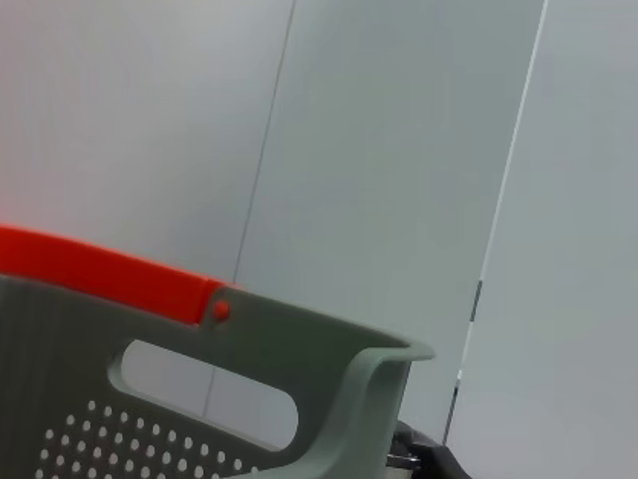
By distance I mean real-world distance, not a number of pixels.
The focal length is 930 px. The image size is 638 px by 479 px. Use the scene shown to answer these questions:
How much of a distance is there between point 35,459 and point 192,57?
24.3cm

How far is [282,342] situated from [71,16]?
209 mm

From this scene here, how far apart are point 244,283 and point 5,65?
0.23 metres

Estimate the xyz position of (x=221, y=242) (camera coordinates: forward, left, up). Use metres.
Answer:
(0.609, 0.064, -0.002)

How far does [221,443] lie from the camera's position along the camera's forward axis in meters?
0.42

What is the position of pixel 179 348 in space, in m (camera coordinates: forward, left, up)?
(0.436, 0.065, -0.051)

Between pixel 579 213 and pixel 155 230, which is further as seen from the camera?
pixel 579 213

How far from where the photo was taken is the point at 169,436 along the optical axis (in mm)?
433

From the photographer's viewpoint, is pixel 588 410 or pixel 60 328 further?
pixel 588 410

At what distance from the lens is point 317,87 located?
65.4 centimetres

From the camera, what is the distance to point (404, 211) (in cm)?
78.4

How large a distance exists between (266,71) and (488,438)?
0.48 m

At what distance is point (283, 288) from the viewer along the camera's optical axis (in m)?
0.67

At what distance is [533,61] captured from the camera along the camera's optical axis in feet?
2.97

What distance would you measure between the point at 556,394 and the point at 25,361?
0.57 metres

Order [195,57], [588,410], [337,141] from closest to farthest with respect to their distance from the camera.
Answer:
[195,57] → [337,141] → [588,410]

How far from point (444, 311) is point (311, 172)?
27.2 cm

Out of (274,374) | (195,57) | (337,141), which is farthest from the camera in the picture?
(337,141)

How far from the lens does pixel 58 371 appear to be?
464 millimetres

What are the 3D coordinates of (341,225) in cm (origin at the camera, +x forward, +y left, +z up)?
(71.4, -1.8, 1.1)

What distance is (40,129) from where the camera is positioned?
1.590ft

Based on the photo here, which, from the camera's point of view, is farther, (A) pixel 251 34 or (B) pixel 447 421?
(B) pixel 447 421

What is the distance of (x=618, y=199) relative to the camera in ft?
2.85
